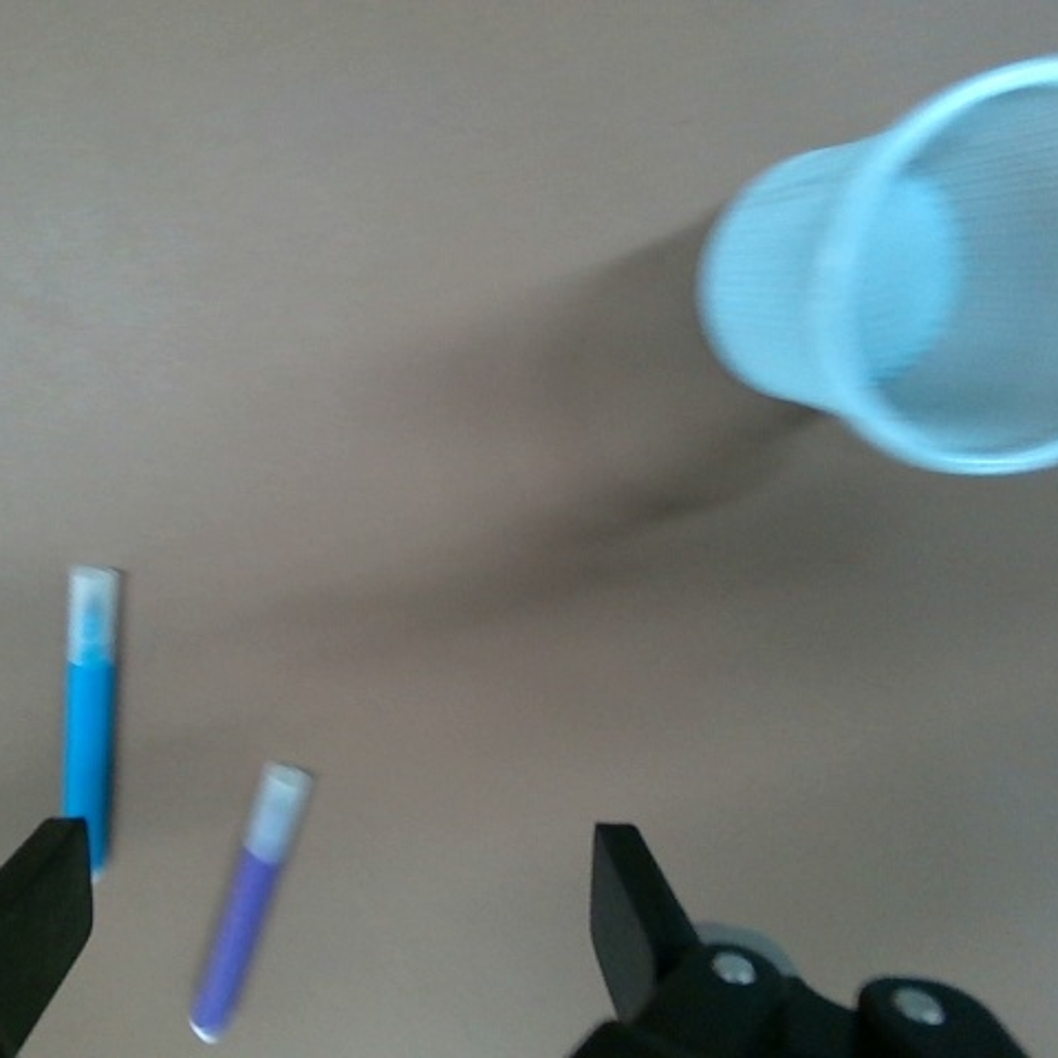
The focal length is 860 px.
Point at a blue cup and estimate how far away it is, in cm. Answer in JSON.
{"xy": [929, 267], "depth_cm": 27.5}
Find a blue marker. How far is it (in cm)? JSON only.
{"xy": [89, 715], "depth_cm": 32.3}
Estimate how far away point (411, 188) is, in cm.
27.7
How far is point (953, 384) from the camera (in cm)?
25.6
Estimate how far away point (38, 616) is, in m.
0.319
